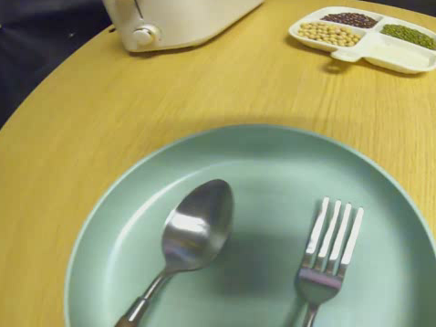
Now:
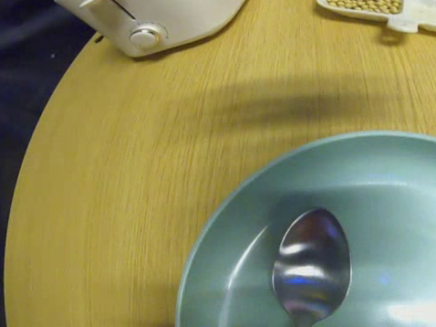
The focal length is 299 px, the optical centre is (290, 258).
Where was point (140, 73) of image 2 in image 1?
[128, 66]
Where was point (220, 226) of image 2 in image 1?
[130, 185]
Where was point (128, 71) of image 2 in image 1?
[120, 63]
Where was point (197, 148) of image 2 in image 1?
[143, 132]
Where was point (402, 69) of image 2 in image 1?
[331, 93]
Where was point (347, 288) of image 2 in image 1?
[215, 253]
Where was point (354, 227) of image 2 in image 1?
[237, 205]
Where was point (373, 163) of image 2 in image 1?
[268, 156]
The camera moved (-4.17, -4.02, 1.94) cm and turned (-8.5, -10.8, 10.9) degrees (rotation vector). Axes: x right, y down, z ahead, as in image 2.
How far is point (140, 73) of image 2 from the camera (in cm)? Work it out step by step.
Same point in image 1: (128, 66)
Lens distortion: too large to triangulate
Depth ≈ 22.3 cm
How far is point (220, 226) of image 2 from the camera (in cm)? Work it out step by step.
Same point in image 1: (130, 185)
Lens distortion: too large to triangulate
Depth ≈ 14.9 cm
